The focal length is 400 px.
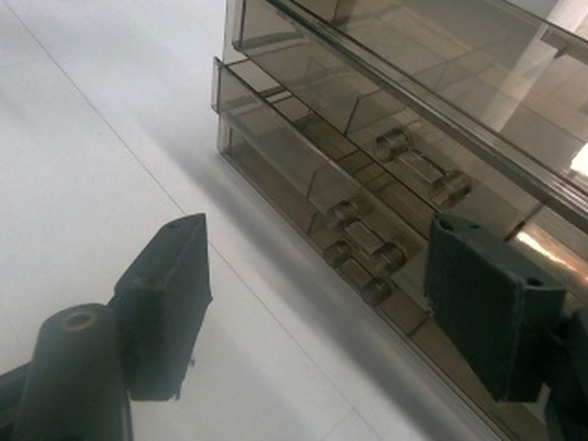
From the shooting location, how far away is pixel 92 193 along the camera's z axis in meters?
0.212

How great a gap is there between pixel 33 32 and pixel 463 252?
1.134 ft

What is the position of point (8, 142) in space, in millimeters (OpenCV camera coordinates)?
(-165, -45, 224)

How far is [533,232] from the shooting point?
12.4 centimetres

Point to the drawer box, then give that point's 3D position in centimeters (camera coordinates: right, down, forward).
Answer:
[445, 157], at (5.0, -2.1, 13.4)

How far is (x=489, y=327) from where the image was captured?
0.262ft

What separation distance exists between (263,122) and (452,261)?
0.407ft

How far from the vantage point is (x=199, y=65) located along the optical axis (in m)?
0.306

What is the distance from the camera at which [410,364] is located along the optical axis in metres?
0.185

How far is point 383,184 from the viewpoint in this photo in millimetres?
154

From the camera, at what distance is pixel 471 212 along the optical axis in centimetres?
13.7

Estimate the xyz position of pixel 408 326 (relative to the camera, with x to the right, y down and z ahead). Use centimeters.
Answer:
(5.2, 4.8, 18.5)

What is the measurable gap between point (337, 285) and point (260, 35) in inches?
4.88

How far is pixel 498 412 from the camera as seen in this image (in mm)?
168

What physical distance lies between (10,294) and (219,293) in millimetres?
91

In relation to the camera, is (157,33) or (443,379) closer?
(443,379)

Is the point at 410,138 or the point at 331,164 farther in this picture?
the point at 331,164
